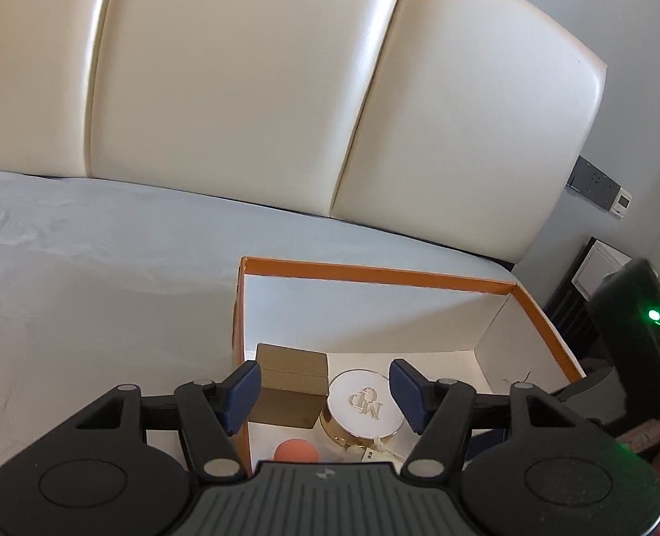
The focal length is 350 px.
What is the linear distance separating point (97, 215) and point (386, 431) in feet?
1.587

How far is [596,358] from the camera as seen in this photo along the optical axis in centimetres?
94.9

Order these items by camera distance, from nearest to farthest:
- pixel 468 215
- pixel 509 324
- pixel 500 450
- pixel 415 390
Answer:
pixel 500 450, pixel 415 390, pixel 509 324, pixel 468 215

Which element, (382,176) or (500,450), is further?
(382,176)

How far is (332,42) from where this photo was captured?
43.2 centimetres

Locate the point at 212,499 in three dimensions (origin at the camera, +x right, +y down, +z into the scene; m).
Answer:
(-0.021, 0.041, 0.049)

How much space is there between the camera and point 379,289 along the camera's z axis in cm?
30.5

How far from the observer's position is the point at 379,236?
608mm

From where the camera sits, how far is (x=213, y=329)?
33.5cm

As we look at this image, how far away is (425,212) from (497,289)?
0.294m

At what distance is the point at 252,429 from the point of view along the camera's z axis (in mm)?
256

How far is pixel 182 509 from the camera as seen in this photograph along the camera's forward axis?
1.78 inches

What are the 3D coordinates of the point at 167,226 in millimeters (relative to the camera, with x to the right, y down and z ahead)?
(-232, -62, 458)

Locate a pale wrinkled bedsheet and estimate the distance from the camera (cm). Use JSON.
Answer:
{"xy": [67, 299], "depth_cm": 29.8}

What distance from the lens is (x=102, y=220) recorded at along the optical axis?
0.428 meters

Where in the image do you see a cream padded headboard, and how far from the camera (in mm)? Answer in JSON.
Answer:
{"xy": [230, 90], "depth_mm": 459}

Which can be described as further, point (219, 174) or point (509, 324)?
point (219, 174)

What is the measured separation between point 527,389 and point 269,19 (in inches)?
20.74

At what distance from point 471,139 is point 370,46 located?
0.743 ft
